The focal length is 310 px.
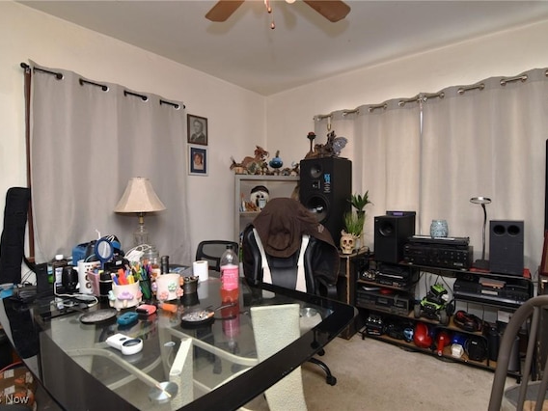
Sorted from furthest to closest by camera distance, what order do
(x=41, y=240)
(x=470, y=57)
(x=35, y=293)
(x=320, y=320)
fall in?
(x=470, y=57) → (x=41, y=240) → (x=35, y=293) → (x=320, y=320)

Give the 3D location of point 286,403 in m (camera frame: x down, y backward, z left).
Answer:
(0.93, -1.44, -0.06)

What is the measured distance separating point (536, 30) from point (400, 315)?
94.8 inches

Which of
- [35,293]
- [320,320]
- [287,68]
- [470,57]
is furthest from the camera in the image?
[287,68]

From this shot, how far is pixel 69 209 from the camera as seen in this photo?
2.22 m

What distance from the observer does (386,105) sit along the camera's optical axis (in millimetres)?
2861

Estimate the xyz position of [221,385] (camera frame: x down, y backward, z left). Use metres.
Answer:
(0.48, -0.82, 0.14)

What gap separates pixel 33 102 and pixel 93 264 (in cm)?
125

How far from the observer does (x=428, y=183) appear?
2.64m

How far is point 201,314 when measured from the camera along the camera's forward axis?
4.21 ft

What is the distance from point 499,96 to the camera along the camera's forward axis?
231 cm

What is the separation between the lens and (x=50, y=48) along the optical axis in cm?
220

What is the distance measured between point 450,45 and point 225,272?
2.65 m

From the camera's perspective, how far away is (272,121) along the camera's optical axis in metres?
3.84

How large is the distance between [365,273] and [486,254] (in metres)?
0.97

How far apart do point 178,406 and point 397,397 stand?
1692 mm

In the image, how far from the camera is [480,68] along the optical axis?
244 centimetres

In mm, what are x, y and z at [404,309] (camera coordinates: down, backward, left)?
(853, -2481, -1077)

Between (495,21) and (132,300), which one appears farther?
(495,21)

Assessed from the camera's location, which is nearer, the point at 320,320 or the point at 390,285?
the point at 320,320

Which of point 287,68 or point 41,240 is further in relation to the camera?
point 287,68

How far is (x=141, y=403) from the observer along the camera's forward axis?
776mm

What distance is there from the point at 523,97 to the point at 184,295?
270 centimetres
